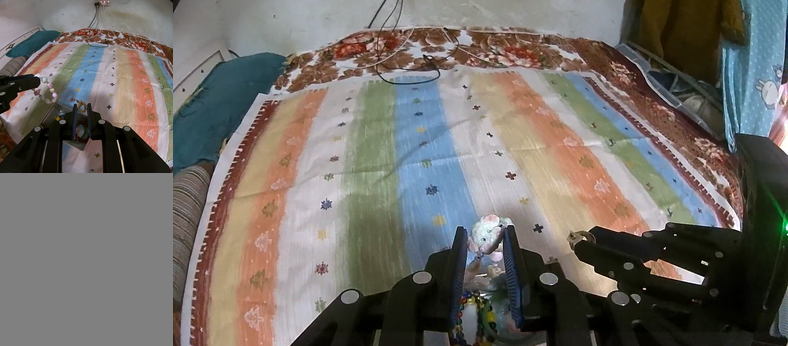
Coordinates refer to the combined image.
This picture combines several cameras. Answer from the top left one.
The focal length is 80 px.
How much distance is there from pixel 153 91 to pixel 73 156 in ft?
1.442

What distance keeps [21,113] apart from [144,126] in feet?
1.653

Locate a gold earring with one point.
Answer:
[81,106]

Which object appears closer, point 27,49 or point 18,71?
point 18,71

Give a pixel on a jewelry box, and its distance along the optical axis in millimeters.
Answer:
[52,113], 234 millimeters

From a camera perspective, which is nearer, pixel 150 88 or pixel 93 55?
pixel 150 88

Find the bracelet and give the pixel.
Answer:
(49, 91)

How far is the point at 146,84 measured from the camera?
338mm

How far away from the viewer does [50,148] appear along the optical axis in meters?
0.043

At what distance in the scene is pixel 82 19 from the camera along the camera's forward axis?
756 millimetres

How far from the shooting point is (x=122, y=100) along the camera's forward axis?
0.974ft

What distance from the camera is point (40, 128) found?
0.201 ft

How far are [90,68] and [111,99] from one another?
0.705ft

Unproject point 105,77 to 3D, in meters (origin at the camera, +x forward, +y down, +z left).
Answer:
(0.387, -0.046, -0.091)

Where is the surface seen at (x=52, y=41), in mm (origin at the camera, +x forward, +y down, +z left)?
(807, -547, 407)

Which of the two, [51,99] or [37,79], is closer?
[37,79]

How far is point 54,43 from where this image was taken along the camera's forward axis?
78.4 cm

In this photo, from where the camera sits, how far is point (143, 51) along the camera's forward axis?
1.877ft

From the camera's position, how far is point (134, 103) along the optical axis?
0.284 m

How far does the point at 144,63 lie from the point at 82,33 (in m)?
0.760
